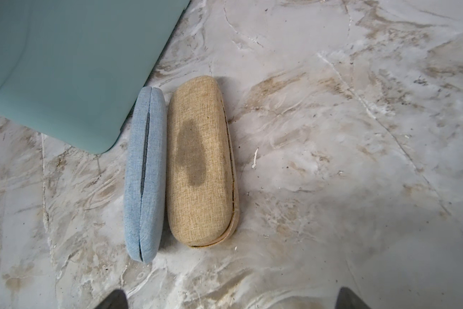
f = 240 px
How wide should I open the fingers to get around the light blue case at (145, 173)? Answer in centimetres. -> Around 3.4 centimetres
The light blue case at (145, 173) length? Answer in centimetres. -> Around 14.1 centimetres
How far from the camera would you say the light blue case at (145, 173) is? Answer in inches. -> Around 7.9 inches
